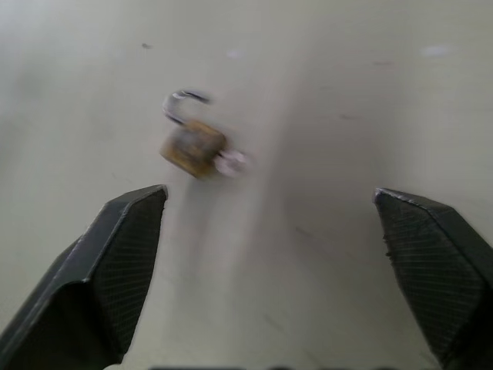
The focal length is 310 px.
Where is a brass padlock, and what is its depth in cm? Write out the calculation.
Location: (196, 148)
Edges: (164, 157), (213, 128)
Apparent span = √((213 - 164)² + (157 - 128)²) = 57 px
Real span ≈ 2.4 cm
Depth = focal length · real span / apparent span = 310 · 2.4 / 57 = 13.1 cm
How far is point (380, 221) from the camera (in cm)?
9.4
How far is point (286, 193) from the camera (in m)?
0.113
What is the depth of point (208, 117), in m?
0.138
